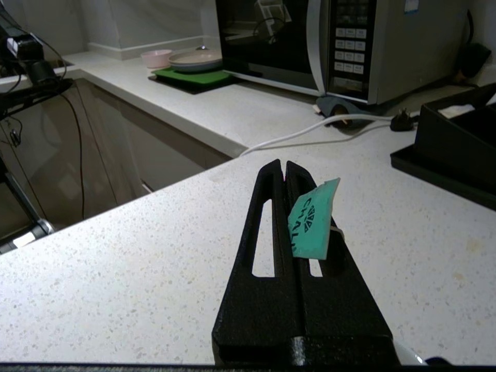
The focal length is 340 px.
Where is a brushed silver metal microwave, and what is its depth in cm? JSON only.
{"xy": [358, 50], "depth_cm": 59.1}
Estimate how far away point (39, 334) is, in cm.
29.1
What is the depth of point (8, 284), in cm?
34.3
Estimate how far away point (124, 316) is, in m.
0.30
